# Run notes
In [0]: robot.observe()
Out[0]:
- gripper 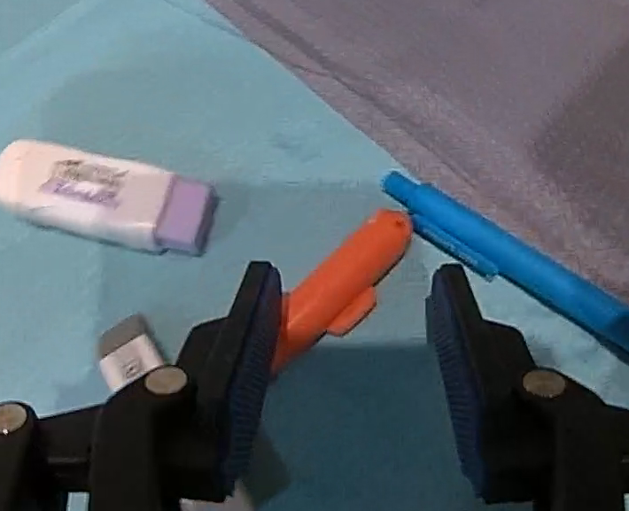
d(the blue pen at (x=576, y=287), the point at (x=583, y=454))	72 millimetres
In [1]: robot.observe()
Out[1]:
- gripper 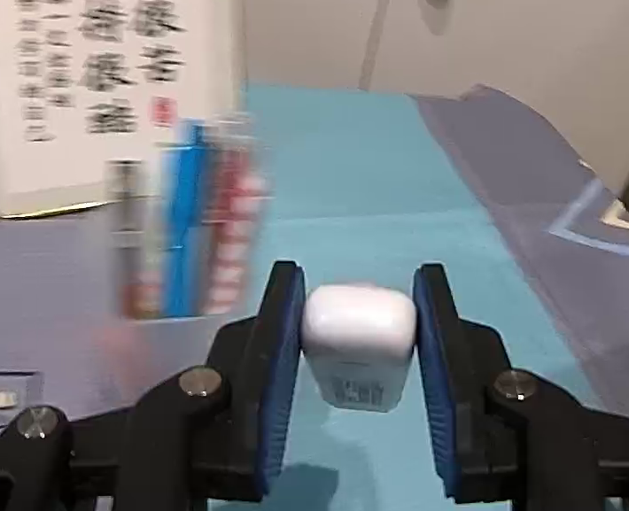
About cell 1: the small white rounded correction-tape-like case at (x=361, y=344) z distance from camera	110 millimetres
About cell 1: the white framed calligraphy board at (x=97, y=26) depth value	305 millimetres
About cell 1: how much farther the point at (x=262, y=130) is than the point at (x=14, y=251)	140 millimetres
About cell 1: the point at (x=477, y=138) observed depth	494 millimetres
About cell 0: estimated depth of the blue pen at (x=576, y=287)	130 millimetres
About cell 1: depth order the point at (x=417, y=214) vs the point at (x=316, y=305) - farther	The point at (x=417, y=214)
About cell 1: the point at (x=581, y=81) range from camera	725 millimetres
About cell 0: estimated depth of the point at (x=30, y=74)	193 millimetres
